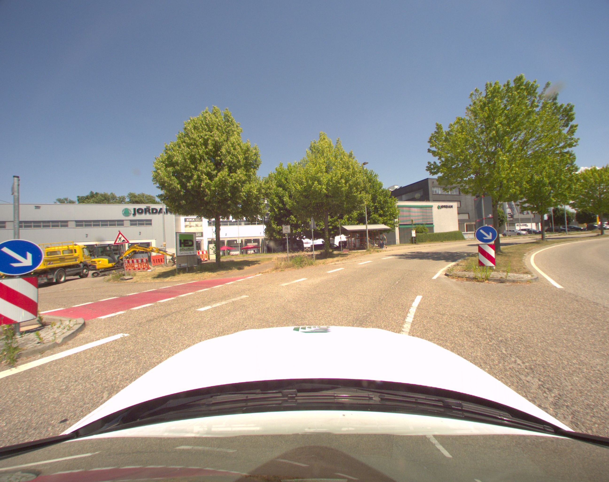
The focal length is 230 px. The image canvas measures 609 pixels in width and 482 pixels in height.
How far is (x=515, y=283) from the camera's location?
6.87m

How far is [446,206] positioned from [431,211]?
135 inches

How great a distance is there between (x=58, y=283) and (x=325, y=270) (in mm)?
19042

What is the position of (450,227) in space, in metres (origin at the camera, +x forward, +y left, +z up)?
(40.47, -25.15, 2.07)

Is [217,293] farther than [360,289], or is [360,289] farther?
[217,293]

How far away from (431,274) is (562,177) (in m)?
21.7

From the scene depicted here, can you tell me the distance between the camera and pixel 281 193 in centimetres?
2461

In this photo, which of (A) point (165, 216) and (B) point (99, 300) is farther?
(A) point (165, 216)

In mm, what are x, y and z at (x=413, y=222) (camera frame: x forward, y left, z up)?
(30914, -14263, 2315)

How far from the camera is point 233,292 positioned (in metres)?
7.27

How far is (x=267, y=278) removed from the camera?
9.59m

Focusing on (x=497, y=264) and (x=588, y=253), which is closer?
(x=497, y=264)

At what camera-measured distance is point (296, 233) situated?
25.6 m

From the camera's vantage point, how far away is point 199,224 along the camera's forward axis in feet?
159

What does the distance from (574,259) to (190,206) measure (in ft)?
67.9

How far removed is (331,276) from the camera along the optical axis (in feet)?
30.7

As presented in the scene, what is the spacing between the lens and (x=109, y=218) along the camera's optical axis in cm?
3959

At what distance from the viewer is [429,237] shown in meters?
33.7

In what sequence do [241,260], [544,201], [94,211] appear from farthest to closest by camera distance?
[94,211]
[544,201]
[241,260]

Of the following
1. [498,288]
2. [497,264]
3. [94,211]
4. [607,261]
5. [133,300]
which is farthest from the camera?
[94,211]

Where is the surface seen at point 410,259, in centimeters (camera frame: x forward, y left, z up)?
(1410, -630, -122)

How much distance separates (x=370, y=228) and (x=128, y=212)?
41.9 metres

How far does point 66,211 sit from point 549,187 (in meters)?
65.4
